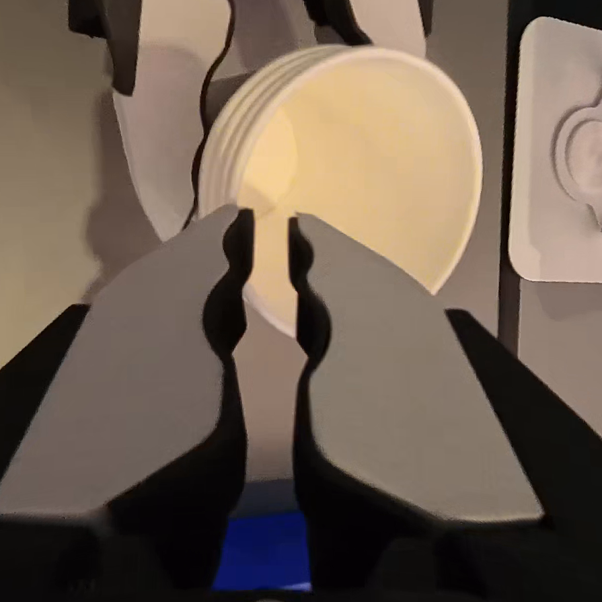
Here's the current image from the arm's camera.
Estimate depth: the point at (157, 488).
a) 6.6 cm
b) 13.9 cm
a
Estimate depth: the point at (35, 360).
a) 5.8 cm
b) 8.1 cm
b
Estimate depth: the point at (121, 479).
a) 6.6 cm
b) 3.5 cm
a
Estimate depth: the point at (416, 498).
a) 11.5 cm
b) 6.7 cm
b
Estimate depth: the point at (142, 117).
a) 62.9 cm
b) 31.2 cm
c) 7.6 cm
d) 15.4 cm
d
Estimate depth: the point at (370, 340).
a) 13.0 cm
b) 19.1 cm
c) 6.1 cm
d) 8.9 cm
d
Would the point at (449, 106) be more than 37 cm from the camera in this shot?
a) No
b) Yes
a
